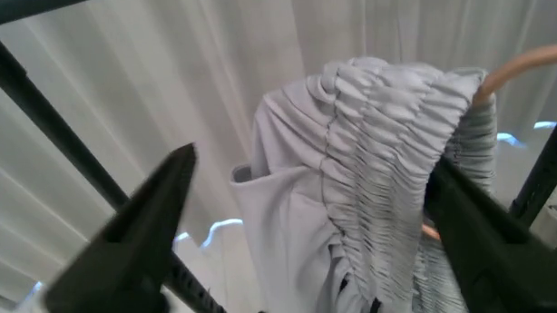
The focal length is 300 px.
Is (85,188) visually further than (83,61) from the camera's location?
Yes

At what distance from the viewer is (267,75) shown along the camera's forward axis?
100.5 centimetres

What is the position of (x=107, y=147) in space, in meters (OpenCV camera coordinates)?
(-0.589, -0.031, 1.007)

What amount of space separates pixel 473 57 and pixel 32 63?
4.798ft

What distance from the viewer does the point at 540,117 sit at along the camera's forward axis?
4.609ft

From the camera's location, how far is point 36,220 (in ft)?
3.55

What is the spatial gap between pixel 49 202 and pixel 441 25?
1545 millimetres

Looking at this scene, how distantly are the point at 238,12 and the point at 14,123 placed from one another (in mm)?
786

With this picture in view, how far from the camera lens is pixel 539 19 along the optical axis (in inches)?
40.52

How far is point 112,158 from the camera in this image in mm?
1031

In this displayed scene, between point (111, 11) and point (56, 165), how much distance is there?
59.8 cm

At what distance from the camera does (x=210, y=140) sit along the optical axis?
1.11 metres

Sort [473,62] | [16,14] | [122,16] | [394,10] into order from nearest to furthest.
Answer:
[16,14] < [122,16] < [394,10] < [473,62]

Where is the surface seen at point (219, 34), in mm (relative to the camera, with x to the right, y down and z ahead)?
(-172, -363, 875)

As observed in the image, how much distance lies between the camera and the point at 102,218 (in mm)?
1224

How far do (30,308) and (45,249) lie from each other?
1.190 ft

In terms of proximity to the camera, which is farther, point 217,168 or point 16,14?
point 217,168

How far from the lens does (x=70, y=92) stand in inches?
33.88

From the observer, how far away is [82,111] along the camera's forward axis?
2.987ft

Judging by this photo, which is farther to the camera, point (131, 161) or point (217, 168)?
point (217, 168)

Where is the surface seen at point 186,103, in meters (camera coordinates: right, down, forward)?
(-0.312, -0.180, 1.006)

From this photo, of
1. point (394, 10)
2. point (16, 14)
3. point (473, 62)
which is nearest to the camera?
point (16, 14)

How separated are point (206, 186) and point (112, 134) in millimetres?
437
